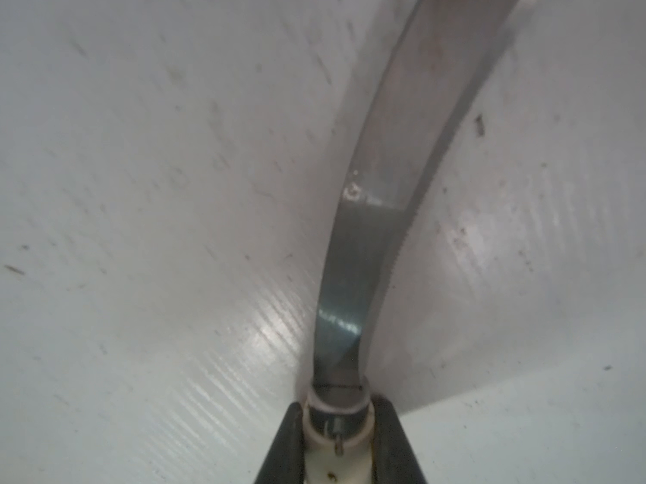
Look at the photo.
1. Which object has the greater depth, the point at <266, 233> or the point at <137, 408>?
the point at <137, 408>
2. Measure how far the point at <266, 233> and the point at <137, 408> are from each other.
8 cm
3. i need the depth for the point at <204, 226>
7 cm
